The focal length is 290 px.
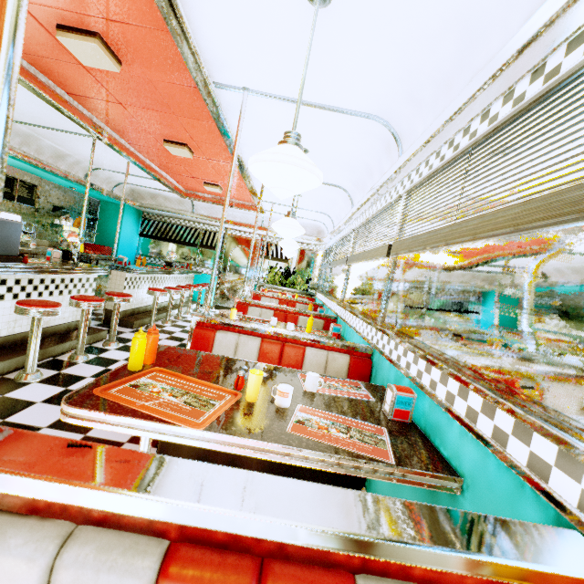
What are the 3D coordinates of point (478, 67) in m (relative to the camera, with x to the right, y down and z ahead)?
(0.98, -1.18, 1.53)

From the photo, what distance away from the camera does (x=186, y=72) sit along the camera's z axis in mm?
2664

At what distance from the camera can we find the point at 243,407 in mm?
1454

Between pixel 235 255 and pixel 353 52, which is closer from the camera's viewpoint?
pixel 353 52

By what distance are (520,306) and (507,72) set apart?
3.47 ft

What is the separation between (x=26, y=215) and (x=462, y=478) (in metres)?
8.50

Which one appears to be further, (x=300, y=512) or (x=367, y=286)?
(x=367, y=286)

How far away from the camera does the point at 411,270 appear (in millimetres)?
2246

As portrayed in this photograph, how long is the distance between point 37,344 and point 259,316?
2627 millimetres

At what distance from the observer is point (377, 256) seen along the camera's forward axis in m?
2.98

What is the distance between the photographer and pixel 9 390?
2.81 metres

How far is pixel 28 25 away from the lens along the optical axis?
7.97ft

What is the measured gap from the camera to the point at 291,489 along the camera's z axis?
71cm

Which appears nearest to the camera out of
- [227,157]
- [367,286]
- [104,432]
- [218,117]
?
[104,432]

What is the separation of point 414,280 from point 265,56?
195 cm

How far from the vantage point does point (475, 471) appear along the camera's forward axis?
116cm

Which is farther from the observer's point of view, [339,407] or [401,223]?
[401,223]

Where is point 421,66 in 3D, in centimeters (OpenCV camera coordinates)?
(83, -145, 188)

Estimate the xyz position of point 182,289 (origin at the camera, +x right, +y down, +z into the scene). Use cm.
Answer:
(-262, -5, 702)

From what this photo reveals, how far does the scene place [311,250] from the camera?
30.8 ft

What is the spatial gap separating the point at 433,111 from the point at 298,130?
1490 millimetres

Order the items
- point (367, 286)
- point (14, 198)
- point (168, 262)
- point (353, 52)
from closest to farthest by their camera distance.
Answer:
point (353, 52)
point (367, 286)
point (14, 198)
point (168, 262)

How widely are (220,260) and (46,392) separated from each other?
22.7ft
